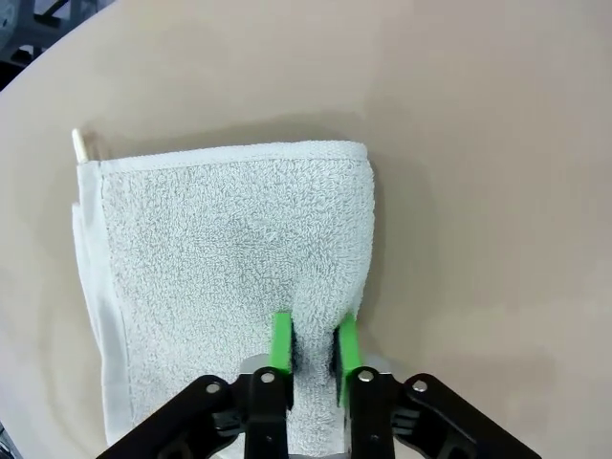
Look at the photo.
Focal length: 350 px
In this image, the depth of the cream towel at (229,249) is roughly 14 cm.
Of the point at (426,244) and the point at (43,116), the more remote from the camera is the point at (43,116).
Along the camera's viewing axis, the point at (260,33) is 14 cm out.
